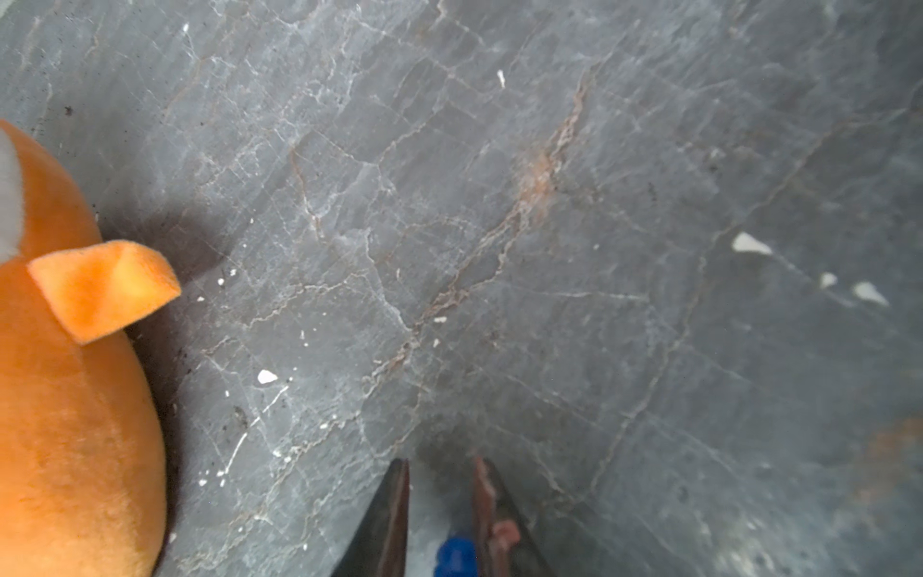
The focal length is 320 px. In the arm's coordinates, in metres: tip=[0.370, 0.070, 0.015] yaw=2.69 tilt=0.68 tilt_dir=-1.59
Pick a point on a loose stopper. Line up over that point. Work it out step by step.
Loose stopper: pixel (455, 557)
Going straight down, the gripper lands at: (452, 465)
Gap right in the picture ≈ 0.003 m
Gap up in the picture ≈ -0.022 m
Picture right, in the arm's axes = (cos(yaw), sin(yaw)) = (cos(2.69), sin(2.69)) = (-0.900, 0.436)
Picture up, in the arm's axes = (-sin(yaw), cos(yaw)) = (-0.436, -0.900)
Move = gap right × picture right + gap up × picture up = 0.003 × (-0.900, 0.436) + (-0.022) × (-0.436, -0.900) = (0.007, 0.021) m
Target = tip + move = (0.370, 0.070) + (0.007, 0.021) = (0.377, 0.091) m
Distance to move = √(0.007² + 0.021²) = 0.022 m
Lined up before moving (within 0.02 m)? 0.022 ≥ 0.02, so no
